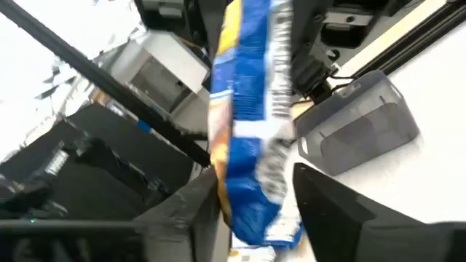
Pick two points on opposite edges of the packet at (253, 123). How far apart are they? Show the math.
Real size ≈ 3.2 cm
Opposite edges: (208, 125), (292, 122)
Size in pixels = √((292 − 208)² + (125 − 122)²) = 84 px
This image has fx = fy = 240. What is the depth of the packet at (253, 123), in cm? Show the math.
Distance from the camera = focal length × real size ÷ size in pixels = 240 × 3.2 ÷ 84 = 9.1 cm
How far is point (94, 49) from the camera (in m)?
3.964
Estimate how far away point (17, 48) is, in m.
2.963
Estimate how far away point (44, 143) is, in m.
2.140
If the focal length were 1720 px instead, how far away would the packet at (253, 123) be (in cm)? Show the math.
Distance from the camera = focal length × real size ÷ size in pixels = 1720 × 3.2 ÷ 84 = 65.5 cm
